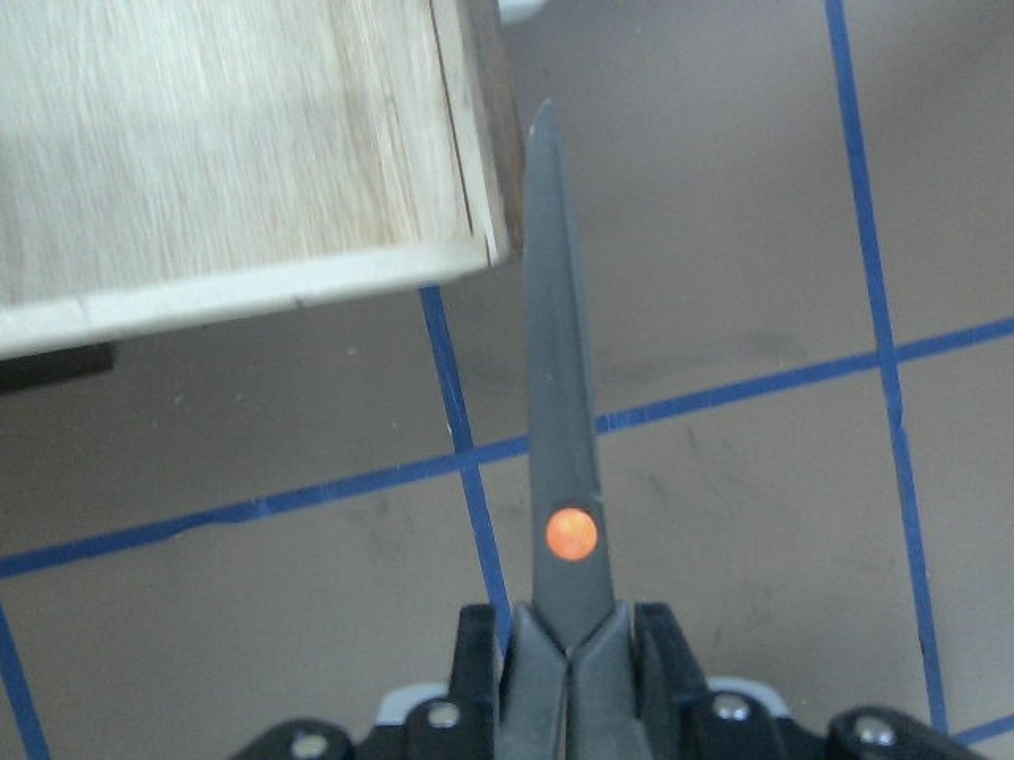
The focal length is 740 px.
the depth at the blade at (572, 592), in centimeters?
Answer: 14.9cm
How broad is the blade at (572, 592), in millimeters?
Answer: 13mm
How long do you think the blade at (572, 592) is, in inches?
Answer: 4.3in
